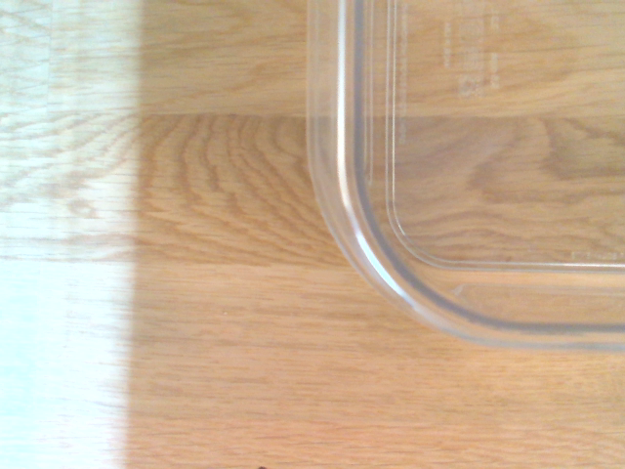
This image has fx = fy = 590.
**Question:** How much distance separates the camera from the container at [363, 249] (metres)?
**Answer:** 0.202 metres

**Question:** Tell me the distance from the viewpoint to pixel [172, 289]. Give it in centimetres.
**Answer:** 20.2 centimetres

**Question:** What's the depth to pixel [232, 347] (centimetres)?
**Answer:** 20.1 centimetres

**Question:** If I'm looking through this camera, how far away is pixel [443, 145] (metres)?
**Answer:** 0.204 metres

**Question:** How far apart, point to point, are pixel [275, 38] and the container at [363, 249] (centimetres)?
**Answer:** 7.9 centimetres

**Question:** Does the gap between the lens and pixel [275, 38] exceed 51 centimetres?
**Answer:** No

